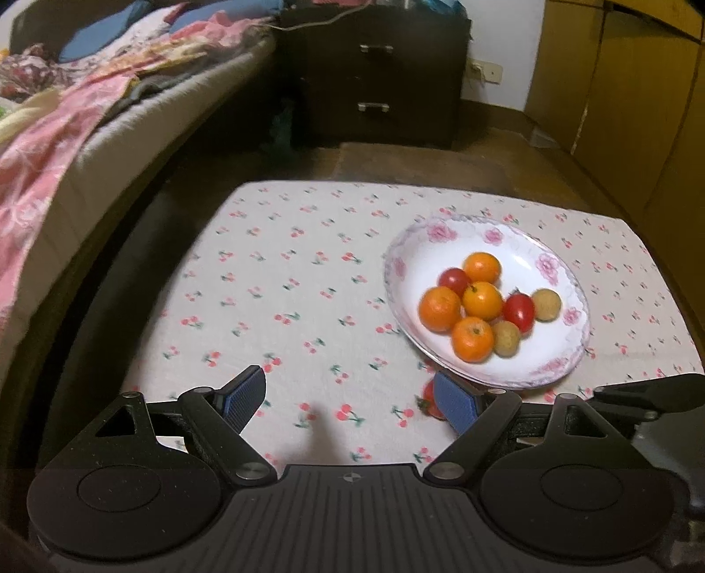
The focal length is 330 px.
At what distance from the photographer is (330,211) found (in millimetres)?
363

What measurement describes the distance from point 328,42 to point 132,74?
69.1 cm

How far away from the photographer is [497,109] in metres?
1.216

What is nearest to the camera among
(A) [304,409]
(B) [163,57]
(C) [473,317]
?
(A) [304,409]

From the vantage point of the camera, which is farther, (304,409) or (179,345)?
(179,345)

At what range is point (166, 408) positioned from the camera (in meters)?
0.083

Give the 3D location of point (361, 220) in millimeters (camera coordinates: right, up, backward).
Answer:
(11, 84, -353)

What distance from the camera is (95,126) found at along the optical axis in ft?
0.653

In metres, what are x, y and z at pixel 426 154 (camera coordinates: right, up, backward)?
(0.122, 0.233, -0.494)

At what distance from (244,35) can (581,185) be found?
3.699 ft

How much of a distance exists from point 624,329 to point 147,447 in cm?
38.8

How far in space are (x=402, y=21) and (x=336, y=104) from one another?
1.138ft

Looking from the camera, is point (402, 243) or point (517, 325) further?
point (402, 243)

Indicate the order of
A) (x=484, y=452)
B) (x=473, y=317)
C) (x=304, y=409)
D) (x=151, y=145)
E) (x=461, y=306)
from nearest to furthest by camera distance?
1. (x=484, y=452)
2. (x=304, y=409)
3. (x=473, y=317)
4. (x=461, y=306)
5. (x=151, y=145)

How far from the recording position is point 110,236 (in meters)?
0.236

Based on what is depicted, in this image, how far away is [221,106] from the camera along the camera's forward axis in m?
0.452

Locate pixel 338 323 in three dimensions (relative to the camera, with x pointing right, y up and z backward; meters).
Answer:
(-0.010, -0.021, -0.263)

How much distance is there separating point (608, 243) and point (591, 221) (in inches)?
1.59

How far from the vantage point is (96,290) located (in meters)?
0.207

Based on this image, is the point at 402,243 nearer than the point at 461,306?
No

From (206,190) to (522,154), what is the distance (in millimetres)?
1239

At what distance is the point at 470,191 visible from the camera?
0.428 meters

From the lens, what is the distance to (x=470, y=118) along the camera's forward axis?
4.141ft
